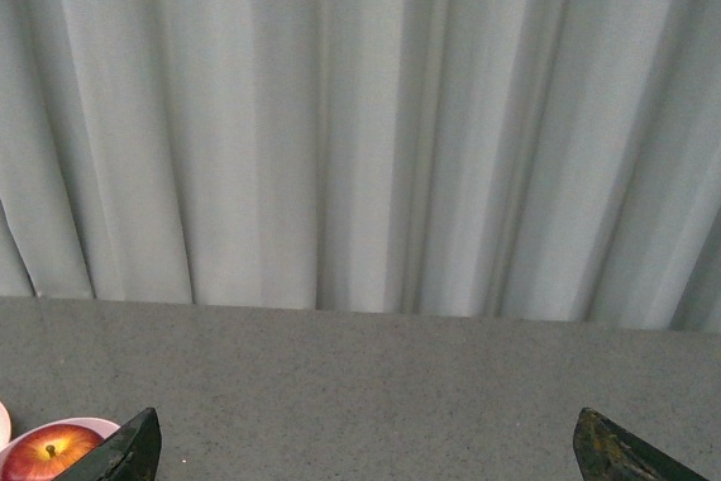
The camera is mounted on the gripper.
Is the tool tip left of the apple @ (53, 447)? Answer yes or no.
No.

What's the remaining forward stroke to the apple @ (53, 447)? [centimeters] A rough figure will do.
Approx. 20 cm.

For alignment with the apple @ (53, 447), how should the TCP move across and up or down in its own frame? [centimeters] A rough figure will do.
Left by 21 cm and down by 21 cm.

